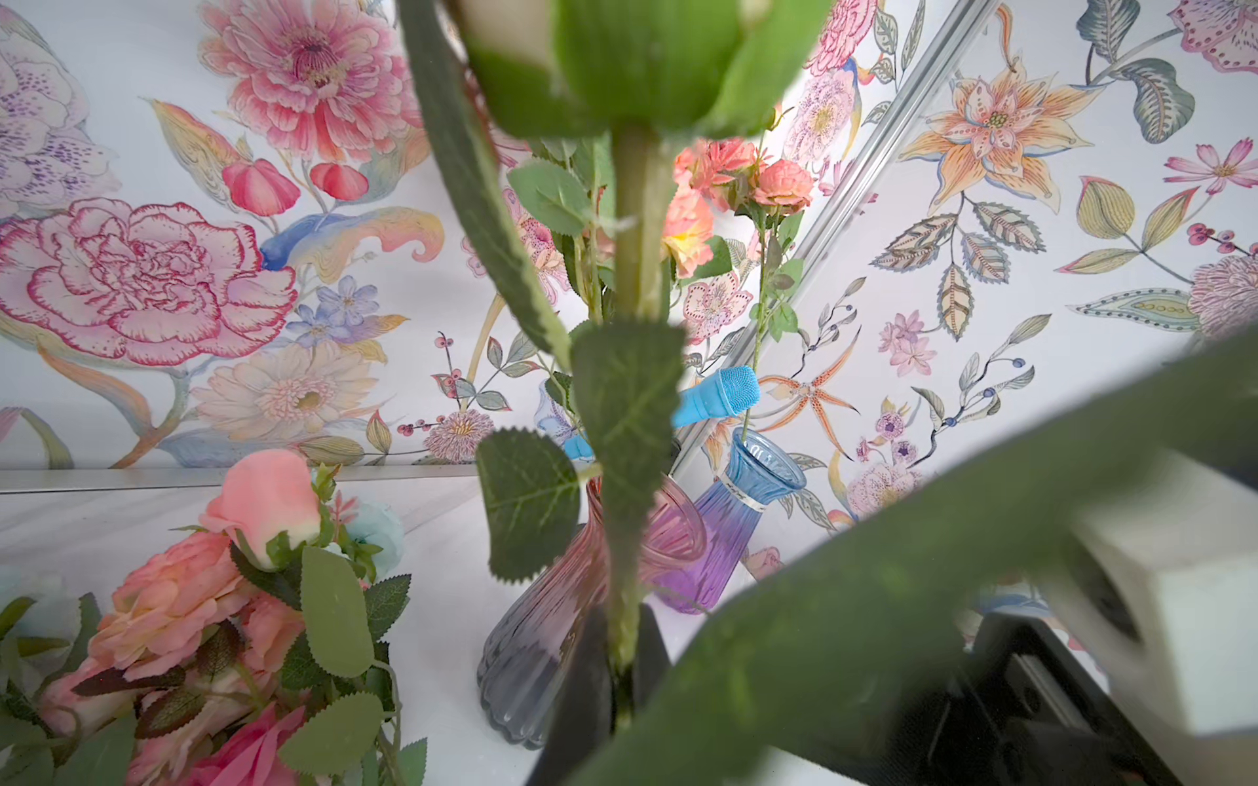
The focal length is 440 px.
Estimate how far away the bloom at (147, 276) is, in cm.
33.8
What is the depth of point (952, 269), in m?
0.646
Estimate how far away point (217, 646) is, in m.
0.238
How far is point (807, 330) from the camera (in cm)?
78.1
